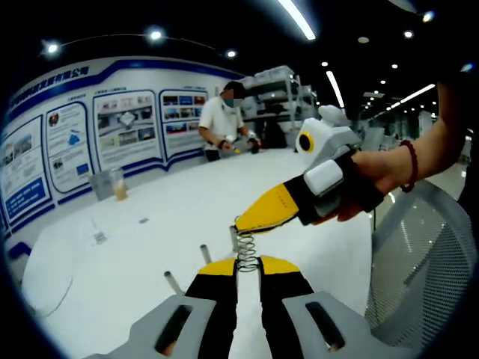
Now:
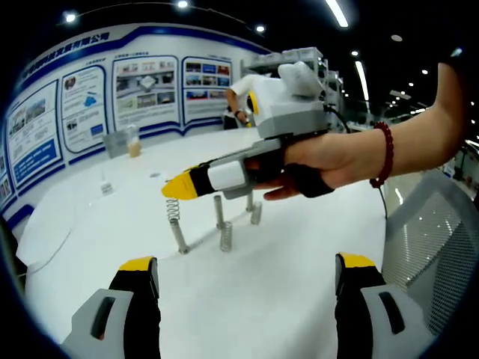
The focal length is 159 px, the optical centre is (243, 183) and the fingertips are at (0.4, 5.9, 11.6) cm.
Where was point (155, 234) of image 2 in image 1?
[152, 284]
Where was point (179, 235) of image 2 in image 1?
[175, 284]
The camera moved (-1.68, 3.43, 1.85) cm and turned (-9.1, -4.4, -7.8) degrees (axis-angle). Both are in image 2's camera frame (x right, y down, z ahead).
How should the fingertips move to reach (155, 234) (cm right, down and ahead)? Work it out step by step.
In image 1: (152, 284)
Lens distortion: too large to triangulate
Depth by eye: about 23.1 cm
Right of the camera: about -15.0 cm
Down from the camera: about 8.7 cm
Offset = (right, down, depth) - fingertips = (-15.0, 8.7, 23.1) - (0.4, 5.9, 11.6) = (-15.4, 2.8, 11.5) cm
Would closing now pinch that exact spot? no
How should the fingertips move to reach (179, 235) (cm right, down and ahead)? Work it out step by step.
In image 1: (175, 284)
Lens distortion: too large to triangulate
Depth by eye: about 18.8 cm
Right of the camera: about -8.3 cm
Down from the camera: about 6.9 cm
Offset = (right, down, depth) - fingertips = (-8.3, 6.9, 18.8) - (0.4, 5.9, 11.6) = (-8.7, 1.0, 7.2) cm
Would closing now pinch that exact spot? no
